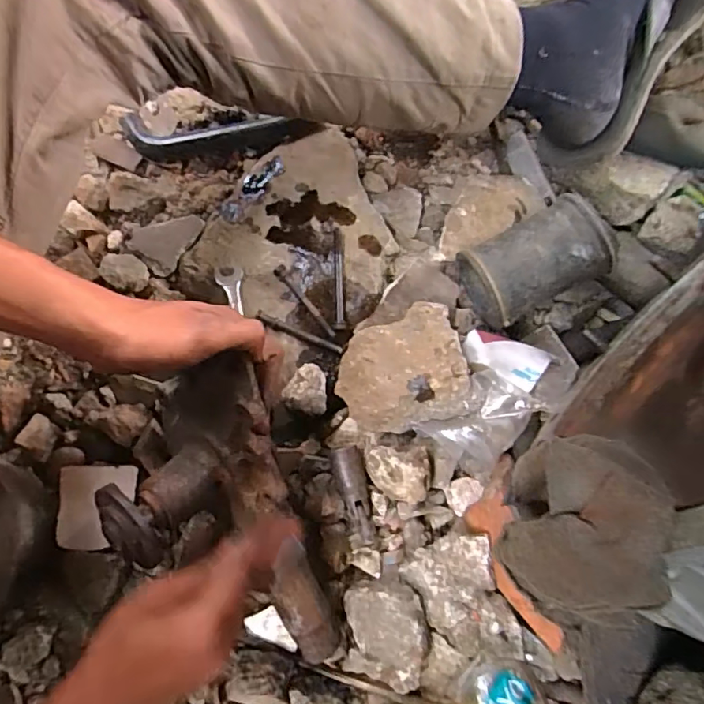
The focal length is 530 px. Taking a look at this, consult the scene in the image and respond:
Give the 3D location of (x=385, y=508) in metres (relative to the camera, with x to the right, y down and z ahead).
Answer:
(0.030, 0.141, 0.479)

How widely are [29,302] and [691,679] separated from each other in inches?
17.94

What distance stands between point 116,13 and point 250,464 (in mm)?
319

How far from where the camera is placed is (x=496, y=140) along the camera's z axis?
0.556 meters

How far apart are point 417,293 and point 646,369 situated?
0.711ft

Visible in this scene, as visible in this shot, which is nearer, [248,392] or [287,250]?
[248,392]

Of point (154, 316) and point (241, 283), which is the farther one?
point (241, 283)

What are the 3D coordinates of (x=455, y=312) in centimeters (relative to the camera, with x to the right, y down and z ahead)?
(10.0, -3.8, 51.2)

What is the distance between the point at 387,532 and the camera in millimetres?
477

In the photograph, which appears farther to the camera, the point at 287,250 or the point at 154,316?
the point at 287,250

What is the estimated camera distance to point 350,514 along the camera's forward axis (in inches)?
18.47

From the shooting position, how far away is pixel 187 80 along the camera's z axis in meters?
0.401

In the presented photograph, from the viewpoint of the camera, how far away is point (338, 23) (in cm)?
39.1

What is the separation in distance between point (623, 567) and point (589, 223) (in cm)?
33.6

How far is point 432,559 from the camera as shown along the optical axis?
17.20 inches

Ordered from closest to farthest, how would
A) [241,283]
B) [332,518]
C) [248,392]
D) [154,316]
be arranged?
[154,316] < [248,392] < [332,518] < [241,283]

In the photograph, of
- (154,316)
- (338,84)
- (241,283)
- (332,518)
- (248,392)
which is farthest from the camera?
(241,283)

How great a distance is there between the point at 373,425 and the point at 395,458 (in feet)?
0.119

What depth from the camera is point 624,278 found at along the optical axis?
48.1 cm

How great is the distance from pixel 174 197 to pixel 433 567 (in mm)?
440

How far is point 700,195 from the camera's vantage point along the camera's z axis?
51.8cm

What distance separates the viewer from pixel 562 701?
1.363ft

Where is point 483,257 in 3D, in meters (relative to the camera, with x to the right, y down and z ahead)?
(0.113, -0.081, 0.459)
